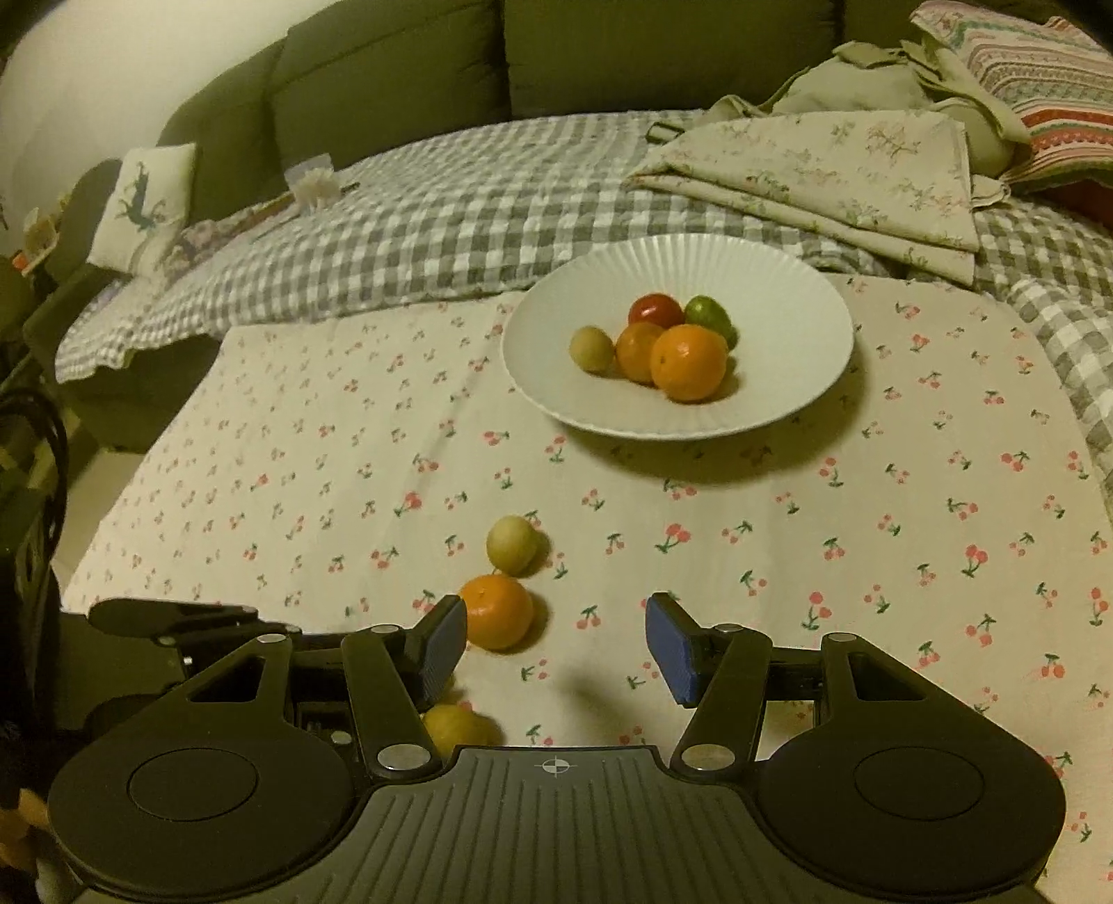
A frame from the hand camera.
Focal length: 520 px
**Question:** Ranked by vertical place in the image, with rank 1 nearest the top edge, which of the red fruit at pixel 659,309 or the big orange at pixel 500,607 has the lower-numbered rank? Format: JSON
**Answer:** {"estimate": "the red fruit"}

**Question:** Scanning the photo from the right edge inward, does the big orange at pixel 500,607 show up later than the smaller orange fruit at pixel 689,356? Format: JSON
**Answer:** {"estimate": "yes"}

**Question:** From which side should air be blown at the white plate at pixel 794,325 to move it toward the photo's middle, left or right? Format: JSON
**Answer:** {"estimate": "right"}

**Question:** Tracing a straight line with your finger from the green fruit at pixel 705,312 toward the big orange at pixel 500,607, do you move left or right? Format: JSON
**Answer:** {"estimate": "left"}

